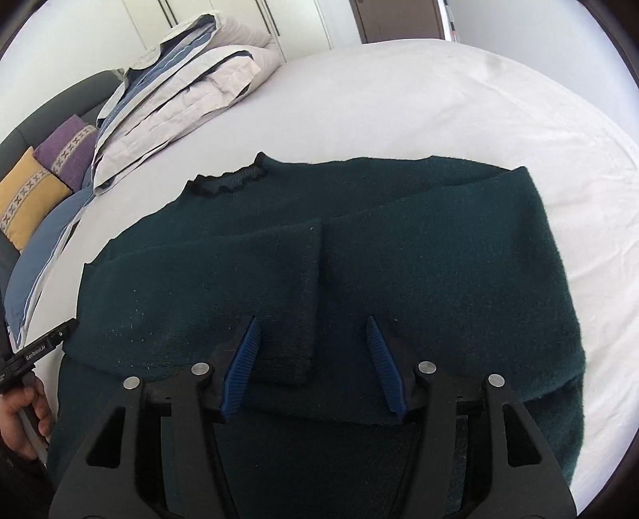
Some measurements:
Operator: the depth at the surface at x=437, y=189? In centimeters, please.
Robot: Around 15.3 centimeters
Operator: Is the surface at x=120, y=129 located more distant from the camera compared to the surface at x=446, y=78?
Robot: Yep
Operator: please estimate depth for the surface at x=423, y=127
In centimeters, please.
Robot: Around 22.2 centimeters
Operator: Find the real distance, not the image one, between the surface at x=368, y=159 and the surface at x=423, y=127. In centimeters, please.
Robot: Around 9.7 centimeters
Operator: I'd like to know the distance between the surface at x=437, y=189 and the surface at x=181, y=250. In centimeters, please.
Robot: Around 20.5 centimeters
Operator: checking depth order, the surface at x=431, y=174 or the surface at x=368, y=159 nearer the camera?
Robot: The surface at x=431, y=174
